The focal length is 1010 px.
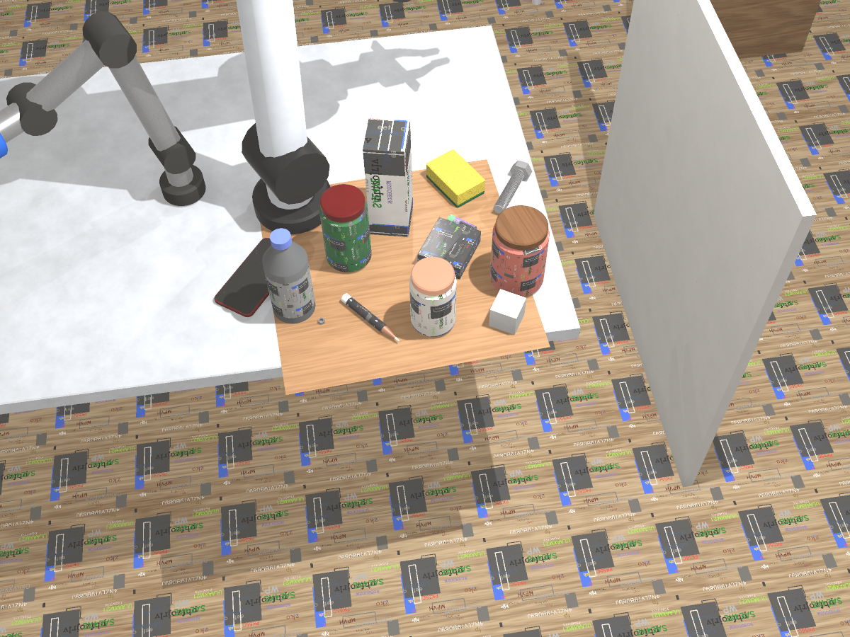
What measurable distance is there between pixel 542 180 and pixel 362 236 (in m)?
1.122

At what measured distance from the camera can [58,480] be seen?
83.20 inches

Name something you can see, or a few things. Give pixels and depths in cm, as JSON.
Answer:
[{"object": "block", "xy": [507, 311], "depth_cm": 152.4}, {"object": "jar", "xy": [433, 296], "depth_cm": 146.6}]

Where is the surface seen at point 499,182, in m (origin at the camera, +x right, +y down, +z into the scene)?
(0.128, -0.234, 1.736)

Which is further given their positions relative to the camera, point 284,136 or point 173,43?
point 173,43

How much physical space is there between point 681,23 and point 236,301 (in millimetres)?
904

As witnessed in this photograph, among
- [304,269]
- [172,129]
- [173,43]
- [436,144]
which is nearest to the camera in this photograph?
[304,269]

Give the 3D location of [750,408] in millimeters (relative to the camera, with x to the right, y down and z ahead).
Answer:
(707, 196, 2193)

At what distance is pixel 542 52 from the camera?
9.440 ft

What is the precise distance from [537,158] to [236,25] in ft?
3.316

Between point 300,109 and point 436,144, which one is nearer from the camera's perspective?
point 300,109

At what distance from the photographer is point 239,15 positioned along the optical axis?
1.375 meters

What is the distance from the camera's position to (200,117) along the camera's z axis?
1.838 meters

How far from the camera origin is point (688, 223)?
6.078 feet

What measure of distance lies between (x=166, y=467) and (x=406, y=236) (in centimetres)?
82.5

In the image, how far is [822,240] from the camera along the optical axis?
8.085 ft

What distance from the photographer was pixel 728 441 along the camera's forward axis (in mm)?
2148

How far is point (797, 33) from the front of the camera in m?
2.802
